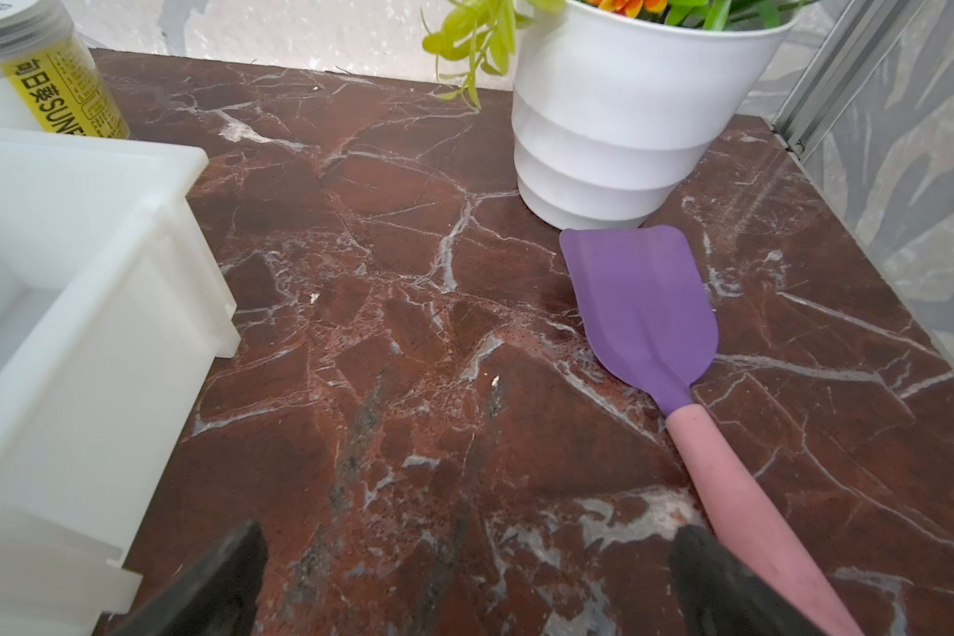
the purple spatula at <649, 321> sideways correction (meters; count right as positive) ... +0.094
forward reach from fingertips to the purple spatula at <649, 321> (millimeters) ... 123
